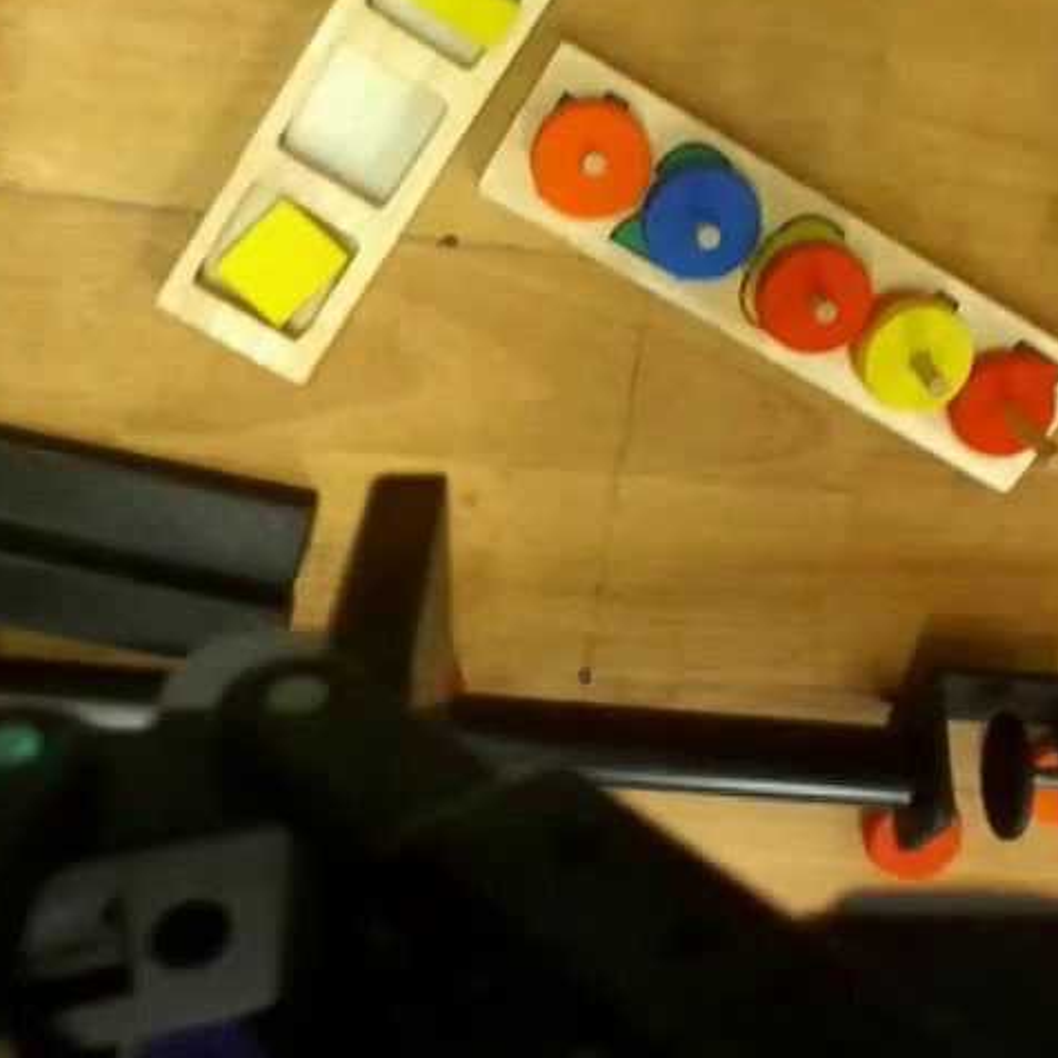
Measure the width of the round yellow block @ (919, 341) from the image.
The width of the round yellow block @ (919, 341) is 0.036 metres.

